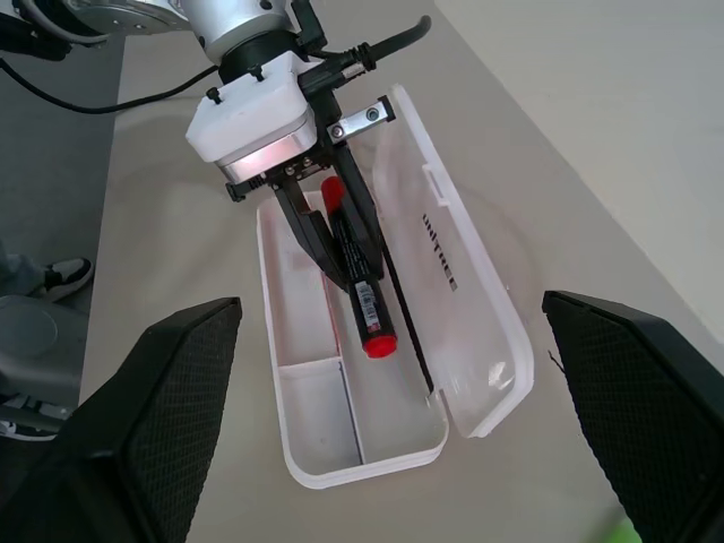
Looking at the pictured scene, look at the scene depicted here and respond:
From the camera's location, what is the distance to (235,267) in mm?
316

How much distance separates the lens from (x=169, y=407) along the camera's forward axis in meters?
0.07

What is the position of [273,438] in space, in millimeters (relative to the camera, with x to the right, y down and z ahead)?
(-45, 92, 247)

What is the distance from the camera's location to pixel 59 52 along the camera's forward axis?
0.975ft

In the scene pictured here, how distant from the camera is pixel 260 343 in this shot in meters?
0.28

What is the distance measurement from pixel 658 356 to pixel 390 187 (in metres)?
0.26

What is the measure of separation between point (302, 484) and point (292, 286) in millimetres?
127

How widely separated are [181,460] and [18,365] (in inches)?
16.35

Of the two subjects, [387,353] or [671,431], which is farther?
[387,353]

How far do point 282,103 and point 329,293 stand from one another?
16.5cm

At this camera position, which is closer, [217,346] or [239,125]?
[217,346]

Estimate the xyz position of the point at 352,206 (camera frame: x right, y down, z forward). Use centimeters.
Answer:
(-0.2, -3.4, 23.5)

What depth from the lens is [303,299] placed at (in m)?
0.30

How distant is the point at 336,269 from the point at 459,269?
0.212ft

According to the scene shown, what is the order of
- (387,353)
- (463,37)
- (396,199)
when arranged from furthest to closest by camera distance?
(463,37), (396,199), (387,353)

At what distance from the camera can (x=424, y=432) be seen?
250mm

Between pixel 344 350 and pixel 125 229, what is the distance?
0.19 meters

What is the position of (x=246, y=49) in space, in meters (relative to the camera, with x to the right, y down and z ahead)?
(-0.052, -0.105, 0.210)

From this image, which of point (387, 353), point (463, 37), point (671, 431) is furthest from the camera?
point (463, 37)

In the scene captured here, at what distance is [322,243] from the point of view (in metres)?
0.24

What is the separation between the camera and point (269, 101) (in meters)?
0.16

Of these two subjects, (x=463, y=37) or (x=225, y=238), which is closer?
(x=225, y=238)

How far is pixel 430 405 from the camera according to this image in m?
0.26
